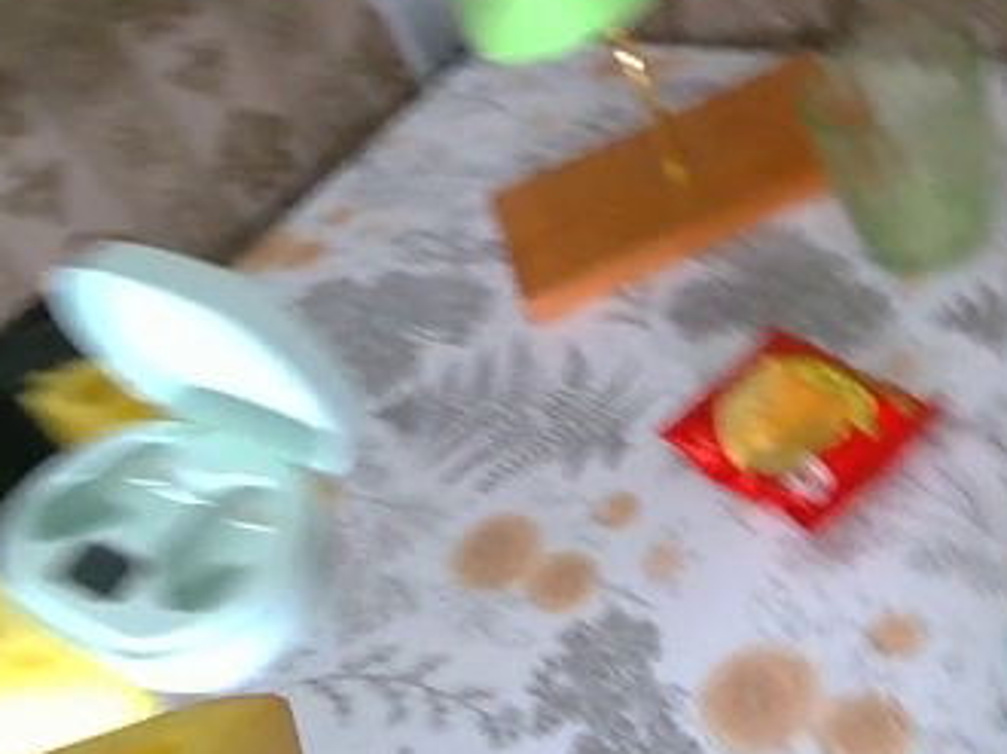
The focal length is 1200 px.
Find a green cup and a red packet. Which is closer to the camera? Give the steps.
Green cup: pixel (898, 99), depth ≈ 54.9 cm
Red packet: pixel (791, 431), depth ≈ 49.1 cm
Comparison: 49.1 < 54.9
Answer: red packet
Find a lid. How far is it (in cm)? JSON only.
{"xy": [181, 328], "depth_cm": 19.5}
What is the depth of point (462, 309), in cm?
66.6
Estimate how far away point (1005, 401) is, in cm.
48.8
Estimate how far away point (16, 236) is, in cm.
76.2
